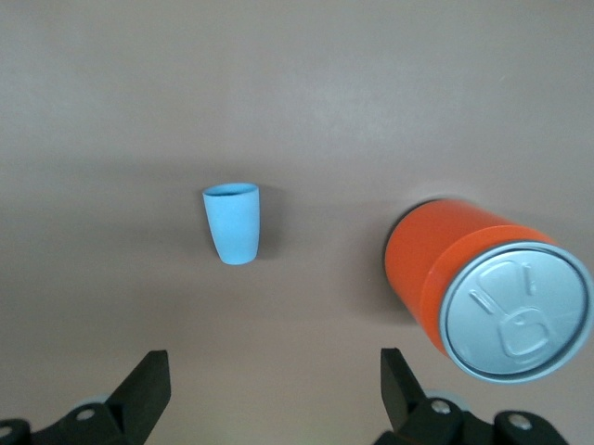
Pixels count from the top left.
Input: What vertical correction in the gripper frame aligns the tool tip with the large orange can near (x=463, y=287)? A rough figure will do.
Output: Down by 3 cm.
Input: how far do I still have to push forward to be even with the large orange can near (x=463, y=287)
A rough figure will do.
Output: Roughly 20 cm.
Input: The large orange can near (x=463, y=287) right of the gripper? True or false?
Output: True.
